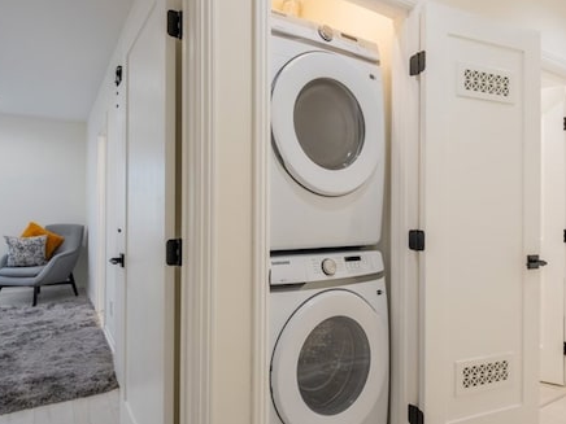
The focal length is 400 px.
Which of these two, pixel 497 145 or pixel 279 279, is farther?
pixel 497 145

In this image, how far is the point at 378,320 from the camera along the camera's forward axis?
5.58ft

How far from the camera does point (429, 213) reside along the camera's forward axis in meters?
1.66

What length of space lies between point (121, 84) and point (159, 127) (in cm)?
97

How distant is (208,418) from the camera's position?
1.20m

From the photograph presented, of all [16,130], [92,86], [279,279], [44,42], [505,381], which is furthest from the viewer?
[16,130]

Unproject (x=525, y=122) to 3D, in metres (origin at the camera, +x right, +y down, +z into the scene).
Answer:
(1.17, -0.43, 1.84)

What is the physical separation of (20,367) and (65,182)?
11.3ft

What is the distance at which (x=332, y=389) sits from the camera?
1653 millimetres

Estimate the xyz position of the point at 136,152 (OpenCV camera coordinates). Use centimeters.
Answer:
(-61, -25, 176)

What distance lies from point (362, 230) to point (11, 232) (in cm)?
556

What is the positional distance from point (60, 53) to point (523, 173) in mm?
3446

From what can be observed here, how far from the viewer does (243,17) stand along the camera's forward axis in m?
1.25

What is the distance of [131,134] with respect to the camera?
1.87 meters

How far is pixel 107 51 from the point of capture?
3.27 metres

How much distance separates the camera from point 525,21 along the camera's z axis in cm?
212

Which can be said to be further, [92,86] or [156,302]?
[92,86]

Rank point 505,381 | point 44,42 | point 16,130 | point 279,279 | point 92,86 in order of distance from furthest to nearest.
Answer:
point 16,130, point 92,86, point 44,42, point 505,381, point 279,279

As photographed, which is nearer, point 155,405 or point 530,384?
point 155,405

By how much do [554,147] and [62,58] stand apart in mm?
3830

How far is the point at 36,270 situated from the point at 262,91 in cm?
469

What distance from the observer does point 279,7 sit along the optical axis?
7.39ft

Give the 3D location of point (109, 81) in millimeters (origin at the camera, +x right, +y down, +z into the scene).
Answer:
(-1461, -1118, 3547)
